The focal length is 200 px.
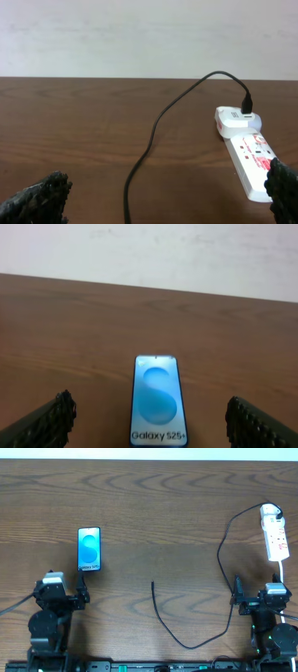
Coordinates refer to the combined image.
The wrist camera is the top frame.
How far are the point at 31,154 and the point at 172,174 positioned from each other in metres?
0.244

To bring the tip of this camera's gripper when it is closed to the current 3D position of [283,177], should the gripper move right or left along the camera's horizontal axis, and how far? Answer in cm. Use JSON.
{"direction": "right", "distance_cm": 4.8}

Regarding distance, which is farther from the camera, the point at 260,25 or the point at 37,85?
the point at 37,85

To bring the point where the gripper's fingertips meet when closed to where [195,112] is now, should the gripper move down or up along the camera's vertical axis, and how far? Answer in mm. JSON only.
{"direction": "up", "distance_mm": 32}

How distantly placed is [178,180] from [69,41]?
491 mm

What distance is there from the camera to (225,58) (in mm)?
577

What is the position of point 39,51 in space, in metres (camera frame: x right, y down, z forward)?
(-0.319, -0.175, 0.602)

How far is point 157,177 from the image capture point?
30.5 cm

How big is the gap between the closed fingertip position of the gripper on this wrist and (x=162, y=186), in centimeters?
20.9

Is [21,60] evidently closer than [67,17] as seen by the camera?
No

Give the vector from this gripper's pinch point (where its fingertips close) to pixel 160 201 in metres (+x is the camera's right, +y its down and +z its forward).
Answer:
(0.011, 0.085, 0.175)

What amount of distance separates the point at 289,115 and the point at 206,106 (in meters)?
0.184

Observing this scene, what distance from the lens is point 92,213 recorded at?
259 millimetres

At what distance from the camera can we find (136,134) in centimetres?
39.4

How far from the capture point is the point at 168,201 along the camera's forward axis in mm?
269

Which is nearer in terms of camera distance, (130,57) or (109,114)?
(109,114)

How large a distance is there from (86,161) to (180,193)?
162 mm

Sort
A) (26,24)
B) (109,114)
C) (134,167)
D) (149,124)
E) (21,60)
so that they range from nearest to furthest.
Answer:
(134,167) → (149,124) → (109,114) → (26,24) → (21,60)

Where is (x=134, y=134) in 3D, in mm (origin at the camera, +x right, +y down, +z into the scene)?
(-29, 44, 394)

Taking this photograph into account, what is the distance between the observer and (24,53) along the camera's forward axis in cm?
60.9

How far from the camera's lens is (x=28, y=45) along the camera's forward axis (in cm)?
59.3

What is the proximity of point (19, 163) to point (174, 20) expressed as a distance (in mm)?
473

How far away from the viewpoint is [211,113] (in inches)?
17.73

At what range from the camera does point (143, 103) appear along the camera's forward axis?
495 mm

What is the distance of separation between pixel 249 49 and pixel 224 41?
0.078 meters

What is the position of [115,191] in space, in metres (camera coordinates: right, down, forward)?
(-0.046, 0.112, 0.285)

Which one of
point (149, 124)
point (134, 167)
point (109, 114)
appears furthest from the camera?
point (109, 114)
